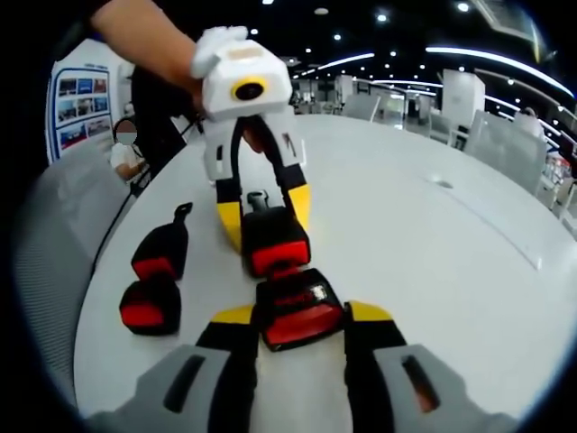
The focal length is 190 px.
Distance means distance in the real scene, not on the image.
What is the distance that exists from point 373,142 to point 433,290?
0.537 metres

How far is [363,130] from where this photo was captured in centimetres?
74.8

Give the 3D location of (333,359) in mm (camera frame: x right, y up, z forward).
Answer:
(23, -85, 93)

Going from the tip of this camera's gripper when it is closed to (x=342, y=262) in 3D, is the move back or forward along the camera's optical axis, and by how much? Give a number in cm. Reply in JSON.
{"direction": "forward", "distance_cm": 3.4}

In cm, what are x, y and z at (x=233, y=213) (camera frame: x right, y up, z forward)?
(-5.4, 0.6, 16.1)

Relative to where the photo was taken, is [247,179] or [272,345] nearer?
[272,345]

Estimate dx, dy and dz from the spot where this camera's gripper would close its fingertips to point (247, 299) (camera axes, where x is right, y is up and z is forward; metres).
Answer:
(-0.040, 0.001, 0.008)

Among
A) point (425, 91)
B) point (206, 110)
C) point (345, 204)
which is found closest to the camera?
point (206, 110)

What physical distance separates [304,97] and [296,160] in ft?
20.975

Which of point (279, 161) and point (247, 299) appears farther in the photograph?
point (279, 161)

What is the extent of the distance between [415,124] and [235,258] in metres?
5.911

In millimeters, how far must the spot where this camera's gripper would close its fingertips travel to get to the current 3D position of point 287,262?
36

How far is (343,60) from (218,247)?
6.563 meters

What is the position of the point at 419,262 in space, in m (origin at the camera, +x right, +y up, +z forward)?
(0.117, -0.040, 0.148)

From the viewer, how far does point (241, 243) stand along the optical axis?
0.541 feet

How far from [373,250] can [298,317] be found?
0.346ft

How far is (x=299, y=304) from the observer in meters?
0.101

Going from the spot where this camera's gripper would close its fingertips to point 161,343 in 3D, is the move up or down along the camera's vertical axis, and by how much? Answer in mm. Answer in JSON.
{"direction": "down", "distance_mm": 31}

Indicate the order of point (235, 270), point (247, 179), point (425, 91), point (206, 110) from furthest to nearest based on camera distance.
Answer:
point (425, 91) > point (247, 179) > point (235, 270) > point (206, 110)

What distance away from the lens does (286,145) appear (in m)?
0.168

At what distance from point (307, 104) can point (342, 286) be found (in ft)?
20.147

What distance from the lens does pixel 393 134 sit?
27.82 inches

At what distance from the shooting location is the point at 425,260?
5.89 inches

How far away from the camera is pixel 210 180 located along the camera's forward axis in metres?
0.159

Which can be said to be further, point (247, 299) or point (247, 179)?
point (247, 179)

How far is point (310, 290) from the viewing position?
0.357 ft

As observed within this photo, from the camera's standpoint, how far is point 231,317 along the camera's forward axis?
0.085 meters
